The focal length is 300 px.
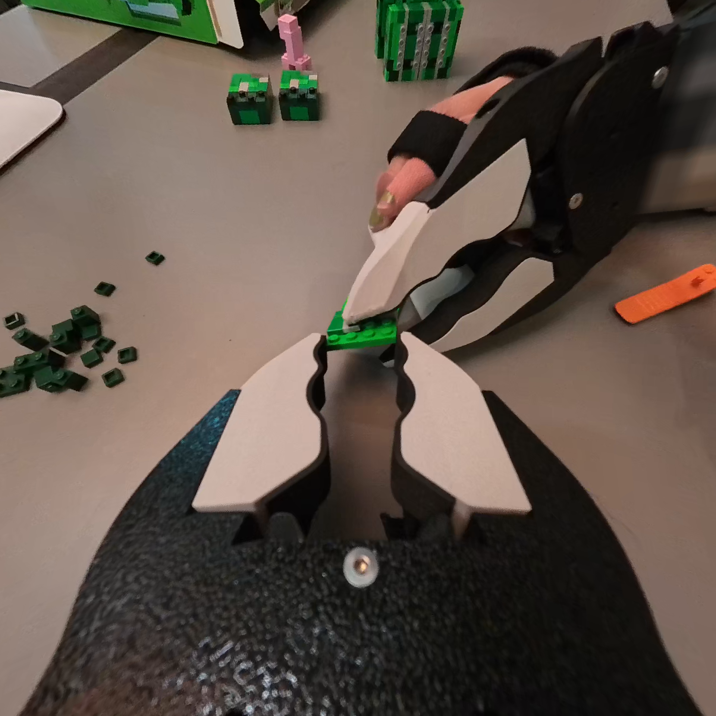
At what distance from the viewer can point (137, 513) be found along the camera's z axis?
0.198ft

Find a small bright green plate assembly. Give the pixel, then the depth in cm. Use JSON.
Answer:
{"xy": [364, 335], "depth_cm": 13.2}

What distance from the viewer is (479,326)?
0.149 metres

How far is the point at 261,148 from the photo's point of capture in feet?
0.825

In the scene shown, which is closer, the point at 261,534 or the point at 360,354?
the point at 261,534

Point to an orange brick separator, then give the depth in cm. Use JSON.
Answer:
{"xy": [666, 298], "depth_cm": 18.4}

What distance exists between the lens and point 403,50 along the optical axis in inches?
11.02

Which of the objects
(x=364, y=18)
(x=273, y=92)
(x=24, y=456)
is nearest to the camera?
(x=24, y=456)

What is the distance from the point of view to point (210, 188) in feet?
0.750

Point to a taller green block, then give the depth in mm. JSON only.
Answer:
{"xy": [418, 38], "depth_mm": 275}

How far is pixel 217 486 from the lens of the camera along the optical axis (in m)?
0.066

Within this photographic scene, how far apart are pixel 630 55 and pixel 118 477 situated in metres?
0.260

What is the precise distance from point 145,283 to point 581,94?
9.13 inches

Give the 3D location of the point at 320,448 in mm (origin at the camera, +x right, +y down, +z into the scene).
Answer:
(-9, 22, 75)

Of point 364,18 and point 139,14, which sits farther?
point 364,18

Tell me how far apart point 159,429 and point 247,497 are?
0.380 ft

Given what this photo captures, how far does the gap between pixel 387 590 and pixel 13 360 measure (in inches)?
9.03

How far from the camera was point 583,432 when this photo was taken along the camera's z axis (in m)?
0.155

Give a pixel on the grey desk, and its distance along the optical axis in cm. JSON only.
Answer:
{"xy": [194, 201], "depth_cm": 22.2}

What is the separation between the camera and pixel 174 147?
0.817 ft

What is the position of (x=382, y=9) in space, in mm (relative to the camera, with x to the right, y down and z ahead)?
(23, -330, 284)
